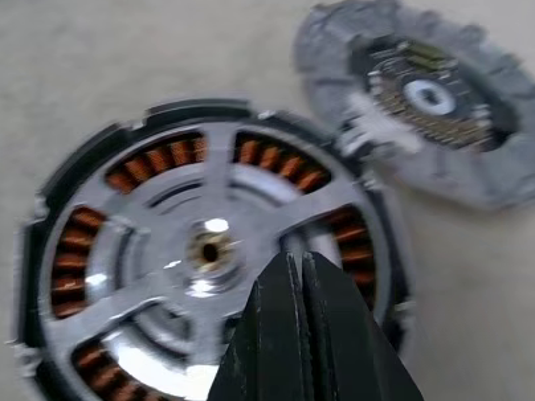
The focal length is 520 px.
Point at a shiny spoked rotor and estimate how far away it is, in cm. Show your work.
Location: (154, 237)
Opposite edges: (31, 383), (360, 165)
Apparent size = √((360 − 31)² + (383 − 165)²) = 395 px
Real size ≈ 8.8 cm
Depth = focal length × real size ÷ apparent size = 520 × 8.8 ÷ 395 = 11.6 cm
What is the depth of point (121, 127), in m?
0.13
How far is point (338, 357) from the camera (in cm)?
6.9
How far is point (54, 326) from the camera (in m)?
0.11
